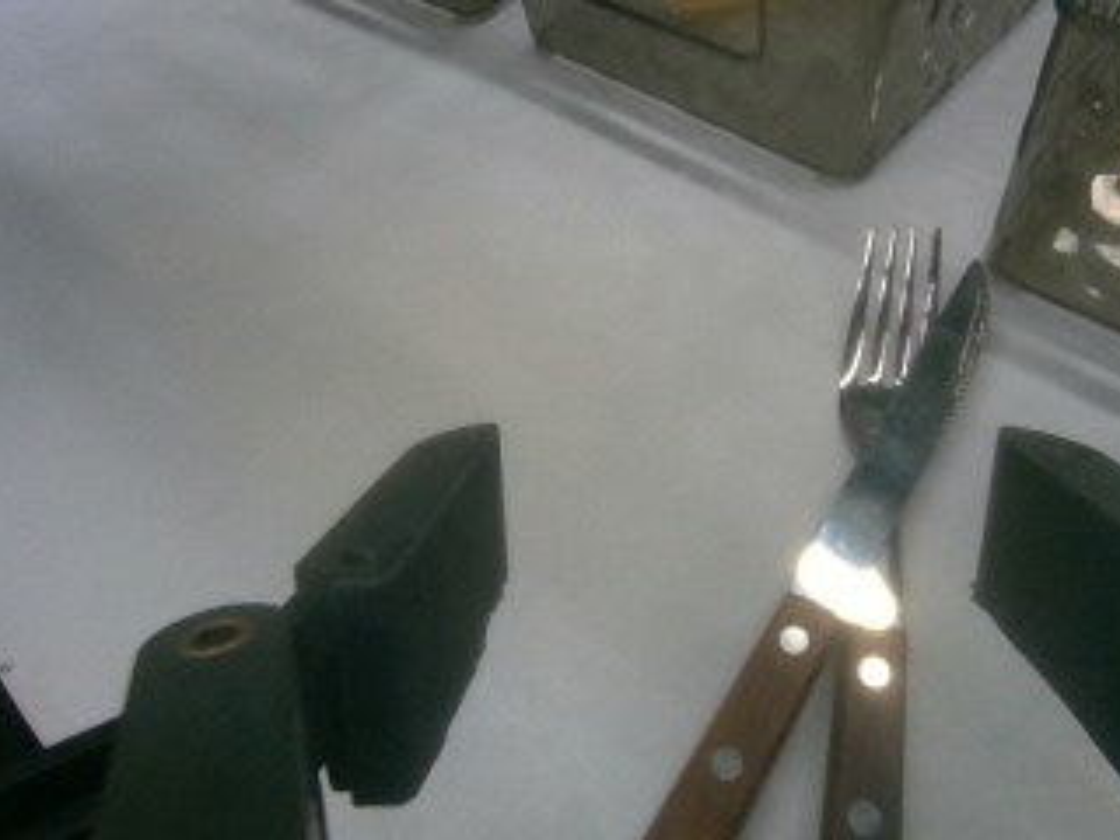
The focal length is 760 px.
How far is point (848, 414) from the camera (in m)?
0.195
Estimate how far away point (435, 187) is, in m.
0.258
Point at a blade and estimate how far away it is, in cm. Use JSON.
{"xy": [838, 575], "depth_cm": 16.5}
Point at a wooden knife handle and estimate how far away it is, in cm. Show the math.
Pixel: (715, 796)
Edges: (718, 713), (779, 747)
Apparent size = sqrt((779 - 718)^2 + (747 - 713)^2) = 70 px
True size ≈ 1.3 cm
Depth = focal length * true size / apparent size = 760 * 1.3 / 70 = 14.1 cm
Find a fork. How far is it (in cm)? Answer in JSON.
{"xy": [894, 316], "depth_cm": 21.0}
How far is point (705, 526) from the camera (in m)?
0.183
